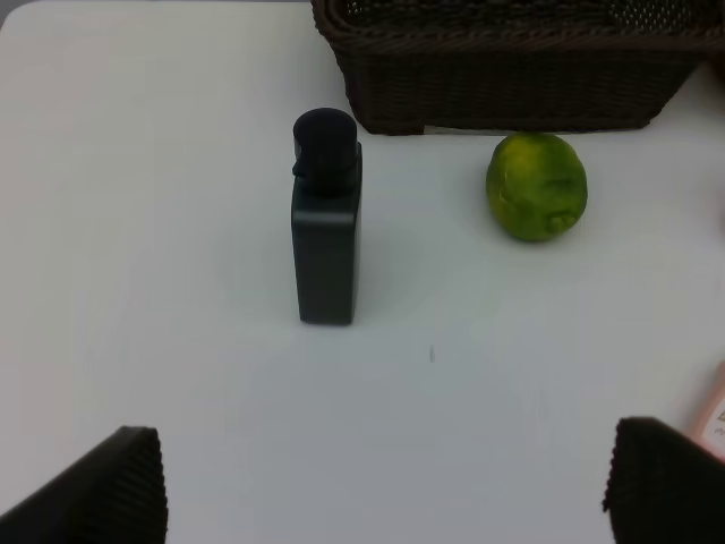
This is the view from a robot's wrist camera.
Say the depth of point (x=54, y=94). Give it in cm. 55.8 centimeters
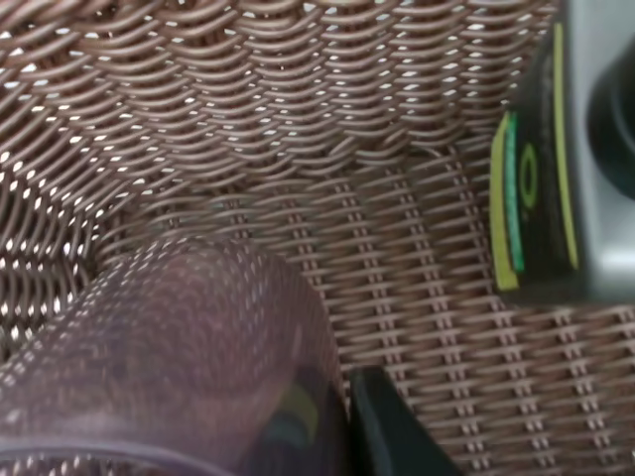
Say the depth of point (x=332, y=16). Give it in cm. 17.1 centimeters
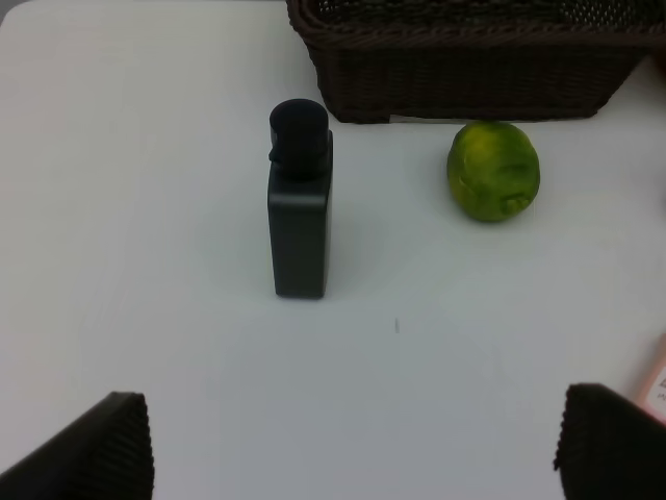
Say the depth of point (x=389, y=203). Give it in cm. 49.2 centimeters
